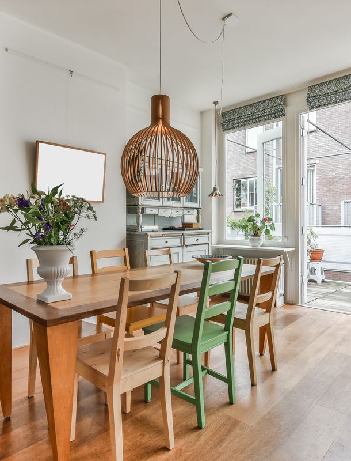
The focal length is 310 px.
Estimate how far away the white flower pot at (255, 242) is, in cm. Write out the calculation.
Opposite edges: (248, 241), (262, 241)
Real size ≈ 21.3 cm
Size in pixels = 262 - 248 = 14 px
Depth = focal length × real size / size in pixels = 310 × 21.3 / 14 = 471.6 cm
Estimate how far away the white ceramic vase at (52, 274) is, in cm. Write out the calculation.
Opposite edges: (52, 246), (52, 303)
Real size ≈ 29.6 cm
Size in pixels = 303 - 246 = 57 px
Depth = focal length × real size / size in pixels = 310 × 29.6 / 57 = 161.0 cm
